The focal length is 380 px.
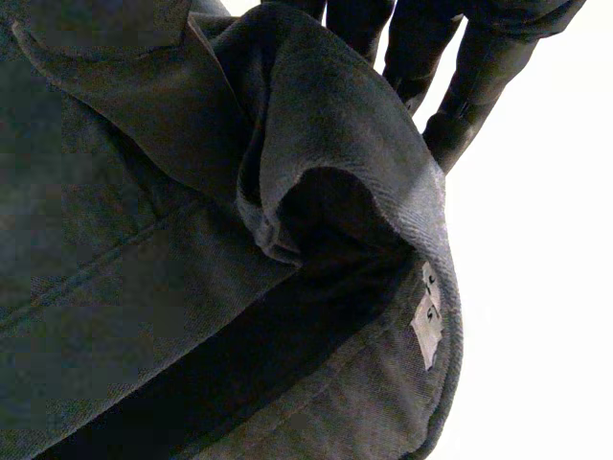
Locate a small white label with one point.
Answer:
[426,327]

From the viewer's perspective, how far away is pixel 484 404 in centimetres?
72.6

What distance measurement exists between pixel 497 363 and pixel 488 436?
0.138 metres

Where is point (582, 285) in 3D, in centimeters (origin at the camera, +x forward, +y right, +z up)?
(75.1, 56.2, -11.7)

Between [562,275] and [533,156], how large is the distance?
25.0 centimetres

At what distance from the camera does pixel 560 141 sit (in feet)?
2.590

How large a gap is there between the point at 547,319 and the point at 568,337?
2.06 inches

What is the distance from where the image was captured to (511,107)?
0.803 metres

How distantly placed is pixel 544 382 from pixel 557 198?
1.211 feet

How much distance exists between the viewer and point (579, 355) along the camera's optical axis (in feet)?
2.406

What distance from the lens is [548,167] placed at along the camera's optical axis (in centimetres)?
78.3

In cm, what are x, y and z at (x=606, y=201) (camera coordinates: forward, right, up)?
(77.5, 63.0, 5.2)

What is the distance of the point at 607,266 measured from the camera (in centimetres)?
75.6

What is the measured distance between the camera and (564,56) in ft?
2.664

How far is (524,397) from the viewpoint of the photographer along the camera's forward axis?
72.4 centimetres
